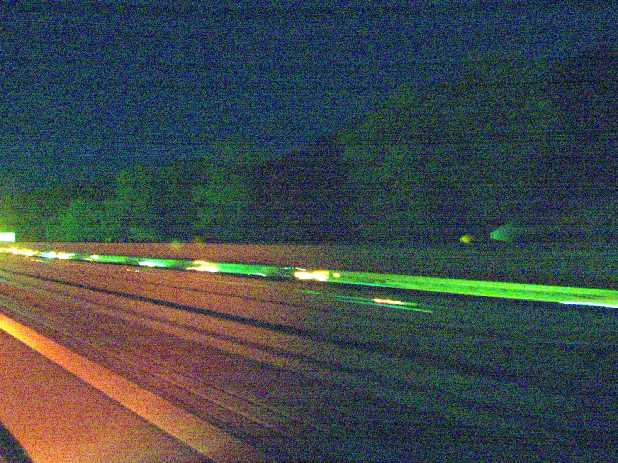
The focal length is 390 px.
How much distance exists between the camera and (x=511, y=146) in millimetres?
31387

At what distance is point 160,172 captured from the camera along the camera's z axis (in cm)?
6929

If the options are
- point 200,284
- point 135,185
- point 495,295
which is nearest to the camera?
point 495,295

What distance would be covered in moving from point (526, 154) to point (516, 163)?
3.10 metres

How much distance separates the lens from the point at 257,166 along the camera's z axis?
188 ft

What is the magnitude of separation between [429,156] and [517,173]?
7707 millimetres

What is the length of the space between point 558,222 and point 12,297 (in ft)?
279

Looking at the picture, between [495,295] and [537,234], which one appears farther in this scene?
[537,234]

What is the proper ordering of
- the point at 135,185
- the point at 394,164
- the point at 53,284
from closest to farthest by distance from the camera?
1. the point at 53,284
2. the point at 394,164
3. the point at 135,185

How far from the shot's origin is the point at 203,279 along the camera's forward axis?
14671 millimetres

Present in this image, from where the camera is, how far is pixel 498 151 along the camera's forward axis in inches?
1252

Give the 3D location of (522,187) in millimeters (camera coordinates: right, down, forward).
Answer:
(17318, -3463, 32022)

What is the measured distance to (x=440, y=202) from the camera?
132 ft

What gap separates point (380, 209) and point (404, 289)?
3472cm

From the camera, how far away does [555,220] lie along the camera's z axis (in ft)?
246

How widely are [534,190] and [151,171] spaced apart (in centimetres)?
6185

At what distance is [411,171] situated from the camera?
117 ft

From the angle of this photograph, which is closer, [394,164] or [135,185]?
[394,164]

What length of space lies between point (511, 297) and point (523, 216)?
40.7 m

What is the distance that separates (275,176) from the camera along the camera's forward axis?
77624 millimetres

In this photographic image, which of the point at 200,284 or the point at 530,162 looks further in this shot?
the point at 530,162

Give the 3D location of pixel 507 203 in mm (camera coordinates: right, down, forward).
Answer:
(18070, -2449, 35840)

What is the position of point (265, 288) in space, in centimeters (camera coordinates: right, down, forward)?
(-238, 304, 2102)
